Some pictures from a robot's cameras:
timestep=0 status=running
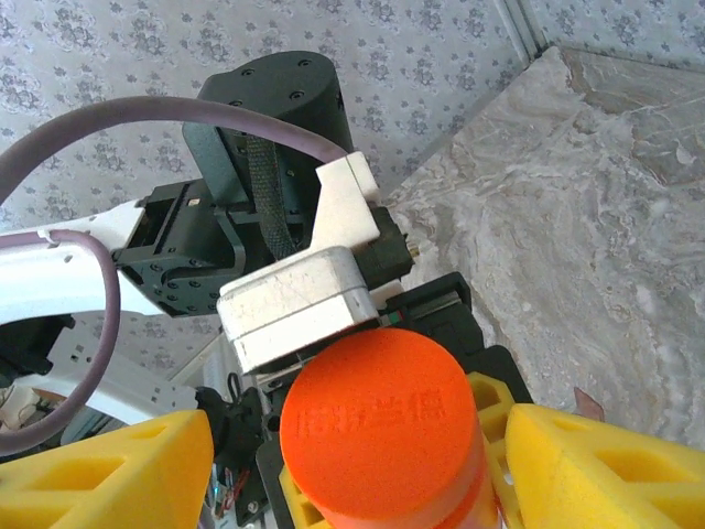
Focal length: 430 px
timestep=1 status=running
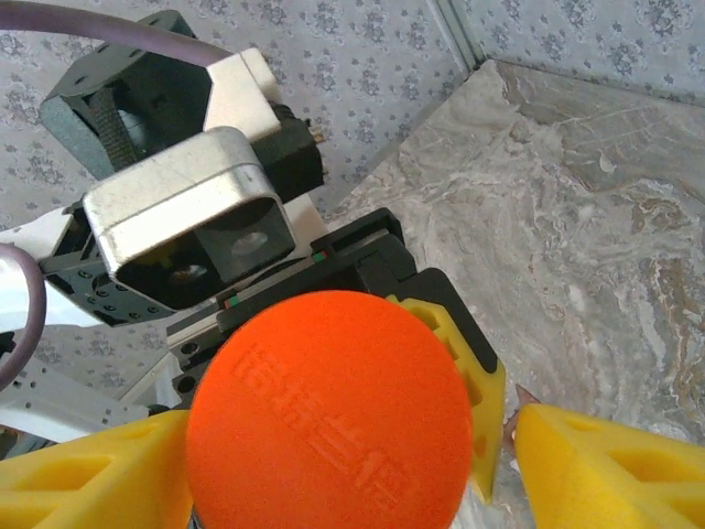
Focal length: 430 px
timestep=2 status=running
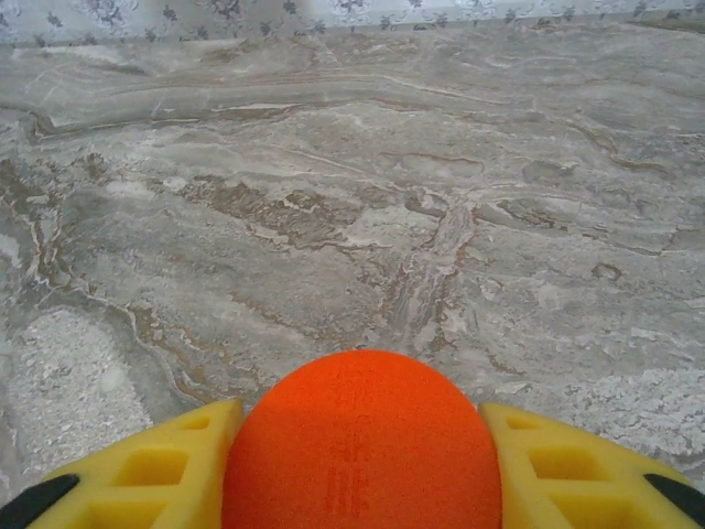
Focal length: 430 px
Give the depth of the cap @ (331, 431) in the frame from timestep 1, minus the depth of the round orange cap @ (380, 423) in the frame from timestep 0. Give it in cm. -3.2 cm
